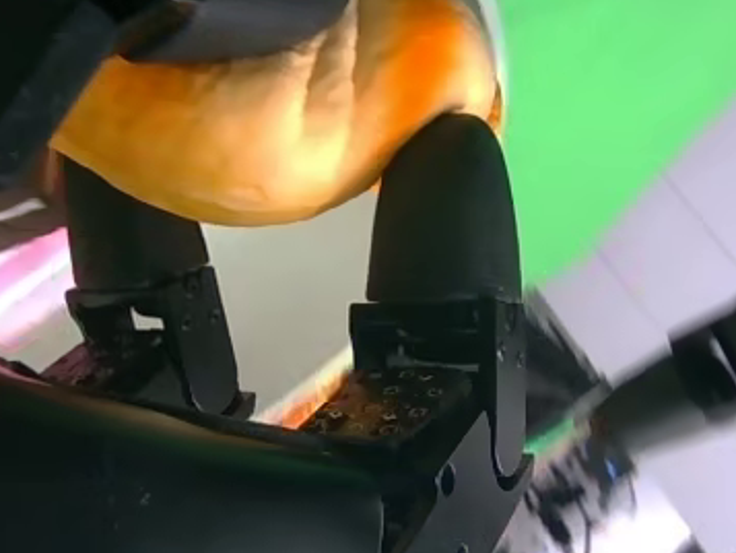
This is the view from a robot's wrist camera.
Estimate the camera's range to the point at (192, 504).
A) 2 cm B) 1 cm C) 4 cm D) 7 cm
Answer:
D
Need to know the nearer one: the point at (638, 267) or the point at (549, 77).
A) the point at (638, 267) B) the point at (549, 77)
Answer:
B
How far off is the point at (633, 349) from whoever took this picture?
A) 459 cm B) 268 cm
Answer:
B
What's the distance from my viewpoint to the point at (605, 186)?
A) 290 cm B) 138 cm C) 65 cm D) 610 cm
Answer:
C
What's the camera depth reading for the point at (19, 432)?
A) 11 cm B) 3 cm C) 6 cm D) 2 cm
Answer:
C
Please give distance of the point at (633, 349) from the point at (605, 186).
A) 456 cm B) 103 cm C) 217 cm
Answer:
C
